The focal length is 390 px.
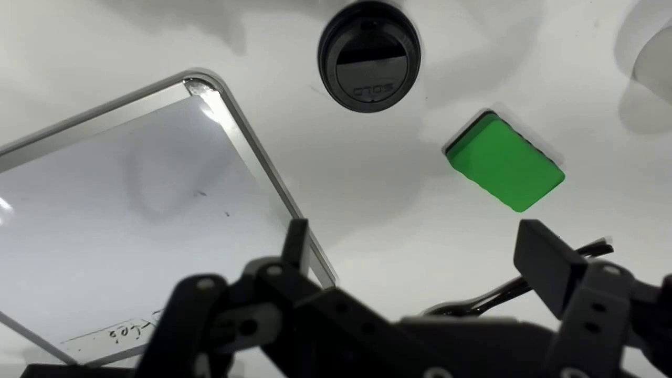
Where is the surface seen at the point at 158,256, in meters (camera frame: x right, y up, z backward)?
(-0.181, -0.066, -0.386)

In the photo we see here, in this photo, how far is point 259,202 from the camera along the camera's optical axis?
356 mm

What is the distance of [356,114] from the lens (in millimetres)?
323

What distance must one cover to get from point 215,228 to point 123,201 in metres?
0.08

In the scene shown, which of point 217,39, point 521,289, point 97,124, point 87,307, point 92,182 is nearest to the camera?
point 217,39

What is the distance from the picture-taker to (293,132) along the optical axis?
1.079 feet

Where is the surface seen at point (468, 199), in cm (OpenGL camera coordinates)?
(12.9, -0.9, -38.6)

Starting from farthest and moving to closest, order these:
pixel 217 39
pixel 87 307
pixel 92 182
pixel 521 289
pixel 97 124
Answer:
pixel 521 289, pixel 87 307, pixel 92 182, pixel 97 124, pixel 217 39

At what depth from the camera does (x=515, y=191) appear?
357 millimetres

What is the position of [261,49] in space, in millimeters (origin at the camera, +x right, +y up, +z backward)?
(-58, 105, -287)

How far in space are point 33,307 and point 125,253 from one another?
0.14 m

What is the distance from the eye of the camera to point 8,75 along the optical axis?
0.935ft

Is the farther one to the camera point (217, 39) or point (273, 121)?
point (273, 121)

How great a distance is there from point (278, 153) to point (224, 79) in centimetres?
7.6

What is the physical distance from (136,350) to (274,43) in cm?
41.4

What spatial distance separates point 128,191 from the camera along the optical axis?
33.9 cm

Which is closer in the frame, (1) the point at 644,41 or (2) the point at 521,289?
(1) the point at 644,41

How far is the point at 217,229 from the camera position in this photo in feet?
1.22

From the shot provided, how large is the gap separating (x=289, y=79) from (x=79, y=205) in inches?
8.71

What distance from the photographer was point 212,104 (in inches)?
11.77

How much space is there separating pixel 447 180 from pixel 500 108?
0.08m

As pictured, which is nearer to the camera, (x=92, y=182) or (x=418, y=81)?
(x=418, y=81)

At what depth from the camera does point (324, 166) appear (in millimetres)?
351
